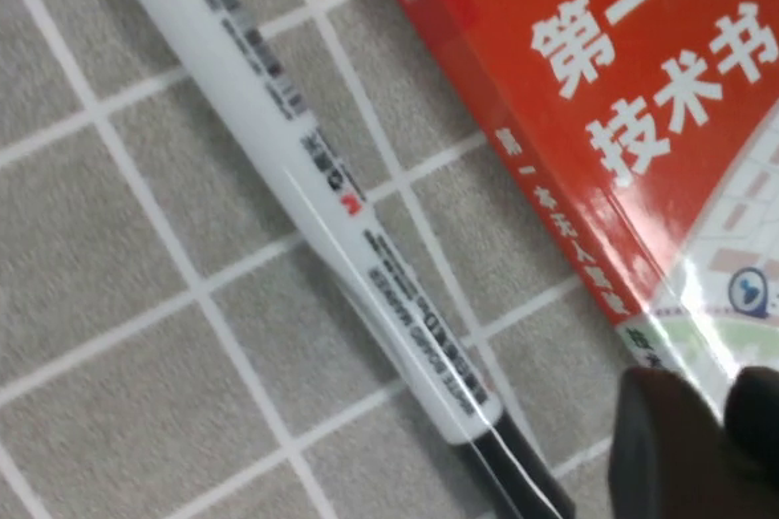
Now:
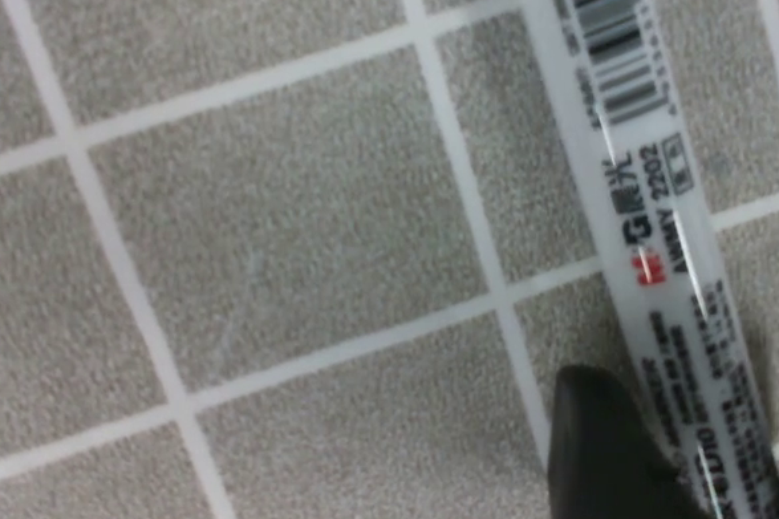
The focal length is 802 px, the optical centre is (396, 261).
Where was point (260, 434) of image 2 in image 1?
[36, 423]
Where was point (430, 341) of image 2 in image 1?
[153, 331]
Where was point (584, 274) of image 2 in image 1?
[258, 263]
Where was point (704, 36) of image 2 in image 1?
[302, 88]
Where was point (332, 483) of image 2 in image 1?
[100, 450]
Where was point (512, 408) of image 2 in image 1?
[226, 367]
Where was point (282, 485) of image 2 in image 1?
[59, 458]
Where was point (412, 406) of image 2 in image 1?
[149, 381]
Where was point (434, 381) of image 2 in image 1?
[162, 359]
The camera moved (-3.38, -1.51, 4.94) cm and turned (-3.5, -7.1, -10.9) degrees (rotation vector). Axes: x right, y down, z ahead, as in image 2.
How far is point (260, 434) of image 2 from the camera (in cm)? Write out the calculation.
Same point in image 1: (36, 423)
Lens distortion: small
With the camera's turn undone = (36, 423) rotated by (3.5, 7.1, 10.9) degrees = (134, 309)
Parallax in x = 134 - 260 = -126 px
Pixels from centre = 134 - 396 = -262 px
Depth = (focal length × move right - pixels from centre × move ahead) / parallax = (802 × (-3.38) - (-262) × 4.94) / (-126) = (-2710.76 - (-1294.28)) / (-126) = -1416.48 / (-126) = 11.2 cm
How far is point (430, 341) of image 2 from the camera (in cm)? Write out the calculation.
Same point in image 1: (153, 331)
Lens distortion: small
With the camera's turn undone = (153, 331) rotated by (3.5, 7.1, 10.9) degrees = (254, 244)
Parallax in x = 254 - 430 = -176 px
Pixels from centre = 254 - 396 = -142 px
Depth = (focal length × move right - pixels from centre × move ahead) / parallax = (802 × (-3.38) - (-142) × 4.94) / (-176) = (-2710.76 - (-701.48)) / (-176) = -2009.28 / (-176) = 11.4 cm
